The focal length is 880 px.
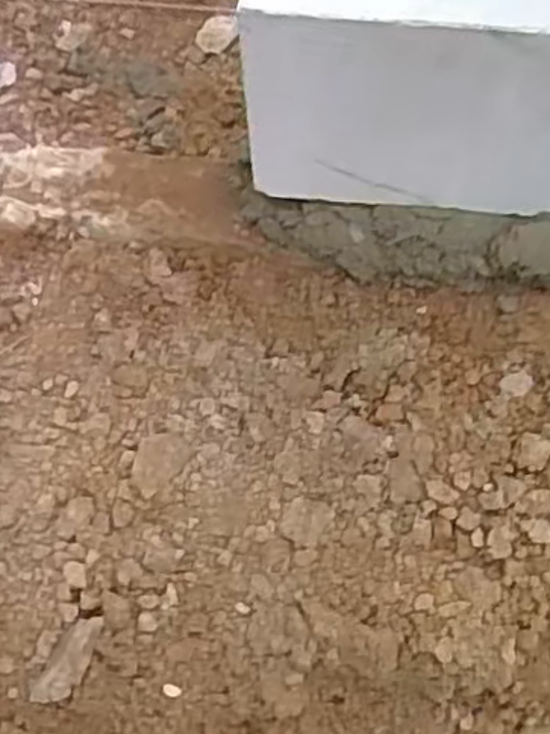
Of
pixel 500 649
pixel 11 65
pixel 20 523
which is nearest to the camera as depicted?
pixel 500 649

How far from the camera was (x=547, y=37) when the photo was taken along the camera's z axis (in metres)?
0.65

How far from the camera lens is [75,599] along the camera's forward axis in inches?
29.75

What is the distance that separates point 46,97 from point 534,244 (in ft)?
1.79

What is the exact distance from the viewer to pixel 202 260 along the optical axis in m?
0.88

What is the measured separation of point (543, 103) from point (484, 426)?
0.908ft

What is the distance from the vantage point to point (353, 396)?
2.679 ft

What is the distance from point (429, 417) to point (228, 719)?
32.2 cm

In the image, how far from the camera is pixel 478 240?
79.6cm

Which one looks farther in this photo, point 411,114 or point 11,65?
point 11,65

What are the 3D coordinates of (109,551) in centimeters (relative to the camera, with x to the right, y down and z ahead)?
(-14.3, 16.0, 76.8)

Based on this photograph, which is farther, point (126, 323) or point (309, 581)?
point (126, 323)

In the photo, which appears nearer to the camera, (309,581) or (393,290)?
(309,581)

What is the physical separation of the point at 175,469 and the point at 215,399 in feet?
0.25

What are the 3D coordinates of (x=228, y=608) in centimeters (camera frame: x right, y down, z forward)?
(-4.1, 20.8, 75.2)

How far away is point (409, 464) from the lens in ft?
2.57

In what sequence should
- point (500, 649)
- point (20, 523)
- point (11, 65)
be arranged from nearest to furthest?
point (500, 649) < point (20, 523) < point (11, 65)

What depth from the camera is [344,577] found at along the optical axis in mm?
755

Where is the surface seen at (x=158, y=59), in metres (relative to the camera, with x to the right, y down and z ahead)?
(-0.128, -0.338, 1.012)

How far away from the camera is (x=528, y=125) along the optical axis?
0.71m

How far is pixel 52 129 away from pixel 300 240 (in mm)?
328

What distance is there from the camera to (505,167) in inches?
29.80

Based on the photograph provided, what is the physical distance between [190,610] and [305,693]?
0.397 feet
